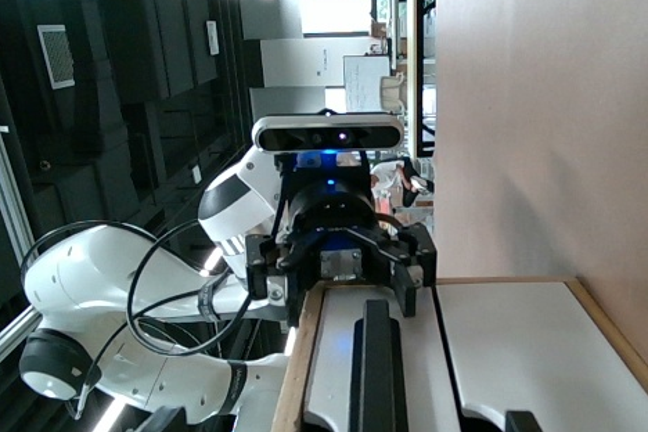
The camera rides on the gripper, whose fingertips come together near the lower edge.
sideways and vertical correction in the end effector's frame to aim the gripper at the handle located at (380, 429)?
Right by 0.9 cm, down by 2.5 cm.

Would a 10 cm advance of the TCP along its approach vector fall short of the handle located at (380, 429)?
No.

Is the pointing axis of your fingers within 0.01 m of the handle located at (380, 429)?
No.

